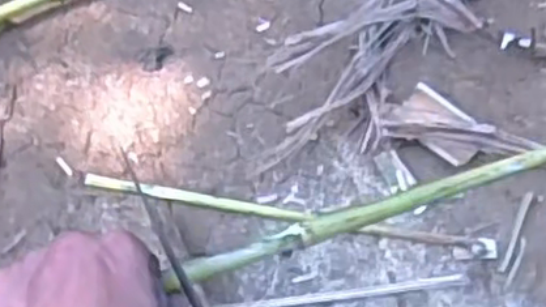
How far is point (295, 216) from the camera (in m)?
0.77
